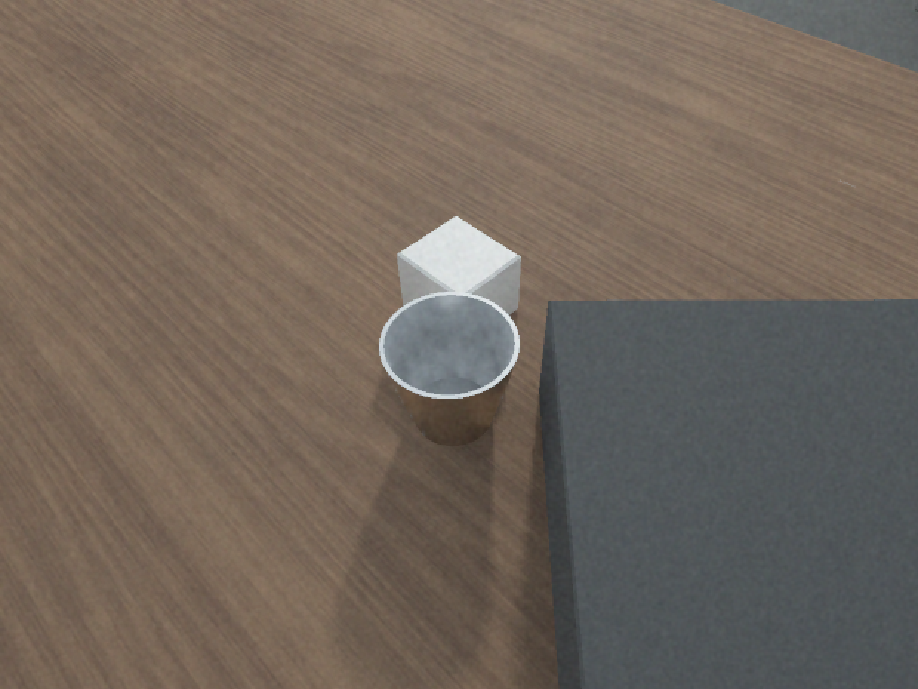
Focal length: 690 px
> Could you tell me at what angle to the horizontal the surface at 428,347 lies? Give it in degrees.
About 78 deg
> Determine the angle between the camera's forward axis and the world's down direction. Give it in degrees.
About 41 deg
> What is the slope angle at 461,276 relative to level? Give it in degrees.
About 0 deg
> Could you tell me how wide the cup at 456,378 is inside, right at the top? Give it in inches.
About 1.8 in
